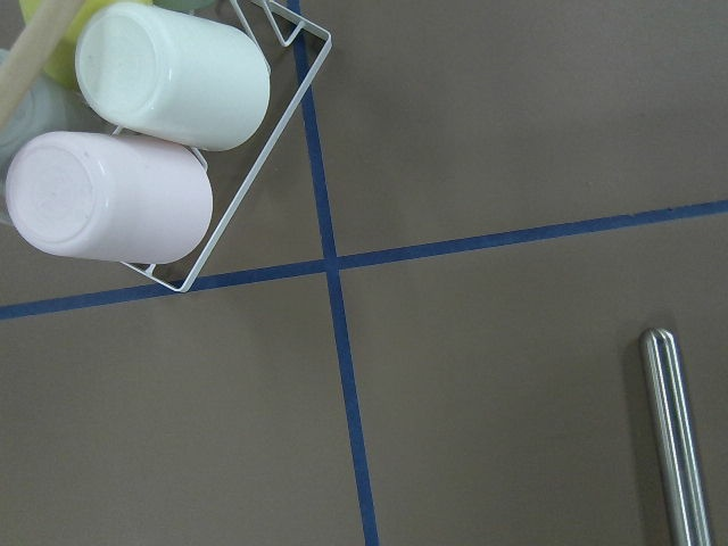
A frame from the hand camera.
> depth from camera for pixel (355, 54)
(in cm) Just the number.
41.5
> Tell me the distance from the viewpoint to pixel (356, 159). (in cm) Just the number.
40.8
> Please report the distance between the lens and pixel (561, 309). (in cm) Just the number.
40.1
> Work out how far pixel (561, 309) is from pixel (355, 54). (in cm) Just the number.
25.4
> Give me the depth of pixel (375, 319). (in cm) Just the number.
39.8
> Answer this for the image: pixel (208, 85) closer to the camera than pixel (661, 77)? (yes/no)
Yes
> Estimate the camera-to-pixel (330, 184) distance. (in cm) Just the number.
40.6
